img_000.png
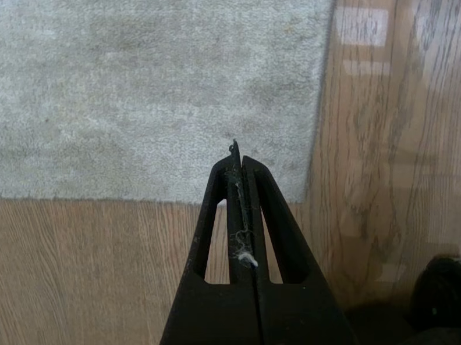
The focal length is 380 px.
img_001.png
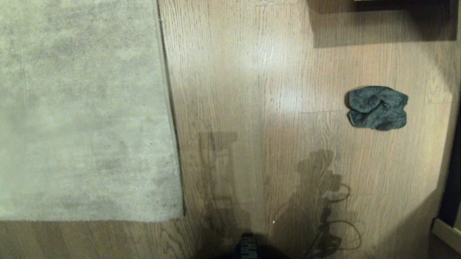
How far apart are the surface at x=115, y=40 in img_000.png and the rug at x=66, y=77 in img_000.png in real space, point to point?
I'd say 7.5cm.
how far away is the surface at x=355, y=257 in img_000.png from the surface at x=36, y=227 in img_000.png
I'd say 46.8cm.
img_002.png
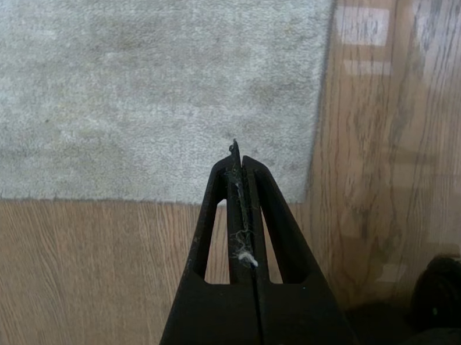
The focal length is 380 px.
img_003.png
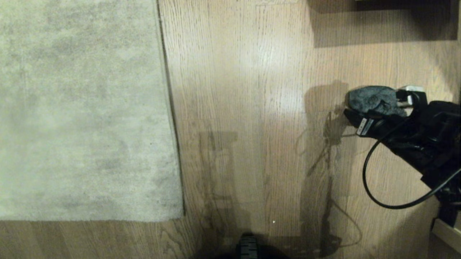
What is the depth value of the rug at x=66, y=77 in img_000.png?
44.2cm from the camera.
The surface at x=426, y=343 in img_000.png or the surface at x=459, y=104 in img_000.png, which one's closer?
The nearer one is the surface at x=426, y=343 in img_000.png.
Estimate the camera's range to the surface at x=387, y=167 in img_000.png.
Roughly 50.3cm.
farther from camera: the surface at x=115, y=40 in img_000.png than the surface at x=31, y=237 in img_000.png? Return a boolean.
false
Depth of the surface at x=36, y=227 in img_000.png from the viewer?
It's roughly 52.5cm from the lens.
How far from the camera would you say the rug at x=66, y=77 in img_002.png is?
The depth is 44.2cm.
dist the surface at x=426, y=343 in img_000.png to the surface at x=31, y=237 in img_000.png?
I'd say 51.9cm.
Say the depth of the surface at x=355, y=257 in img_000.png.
Roughly 55.2cm from the viewpoint.
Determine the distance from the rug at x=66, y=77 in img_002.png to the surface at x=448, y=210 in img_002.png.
About 52.6cm apart.
